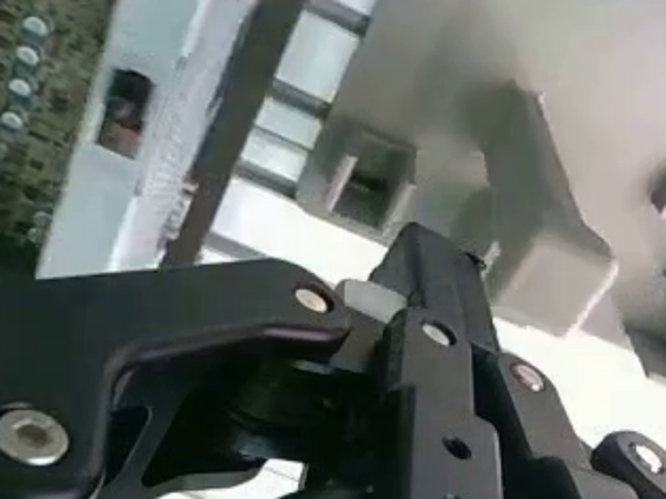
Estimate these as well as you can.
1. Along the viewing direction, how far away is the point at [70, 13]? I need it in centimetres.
33.4 centimetres
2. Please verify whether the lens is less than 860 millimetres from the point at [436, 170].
yes
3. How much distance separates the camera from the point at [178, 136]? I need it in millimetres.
241 millimetres
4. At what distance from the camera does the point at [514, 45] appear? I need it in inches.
13.3 inches
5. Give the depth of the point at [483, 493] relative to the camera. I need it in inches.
3.5 inches
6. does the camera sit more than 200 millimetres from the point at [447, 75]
yes
